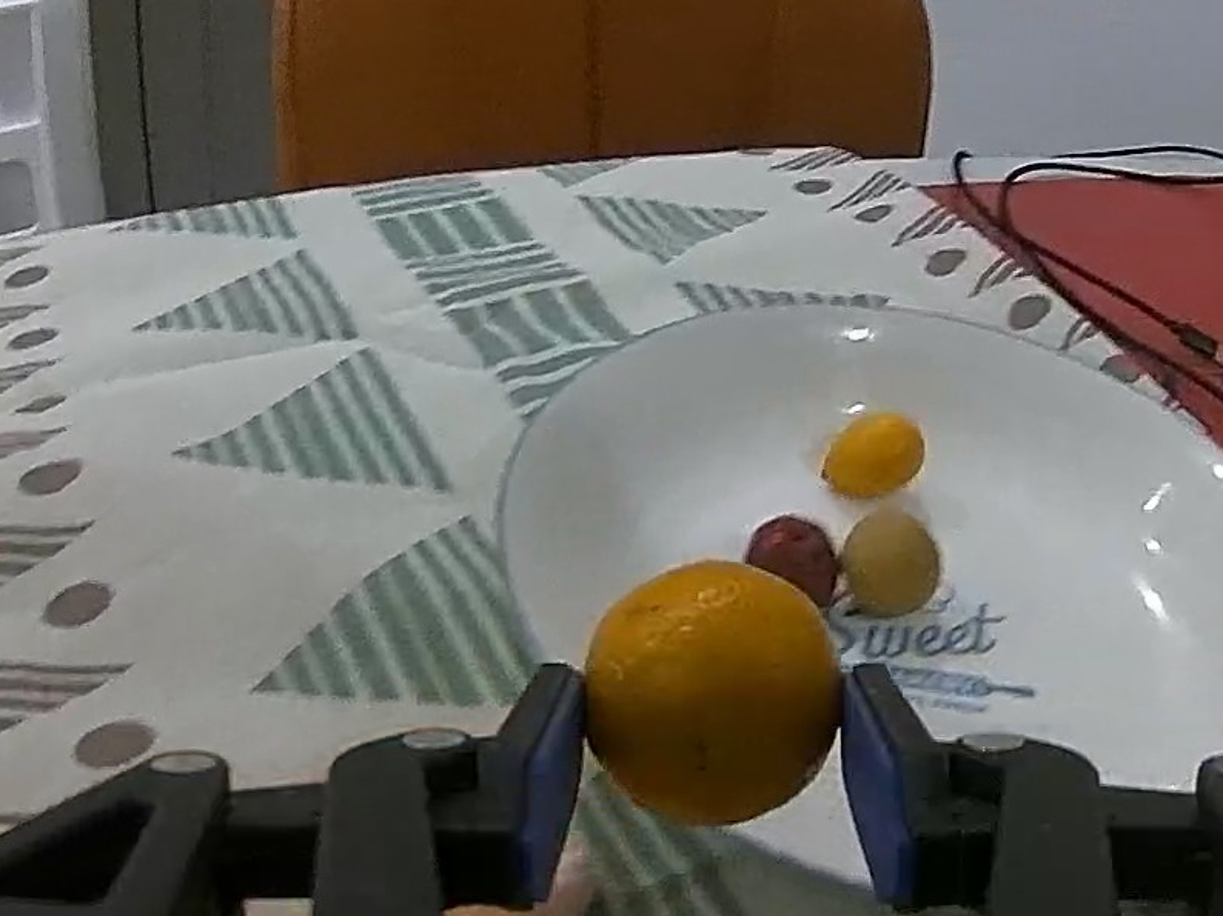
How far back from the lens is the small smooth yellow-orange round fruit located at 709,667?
13.5 cm

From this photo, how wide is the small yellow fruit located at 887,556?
2.4 cm

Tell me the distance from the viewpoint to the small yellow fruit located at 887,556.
27.1 cm

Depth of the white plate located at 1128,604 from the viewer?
29.6 cm

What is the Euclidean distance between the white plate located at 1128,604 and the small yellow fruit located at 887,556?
7.7 cm

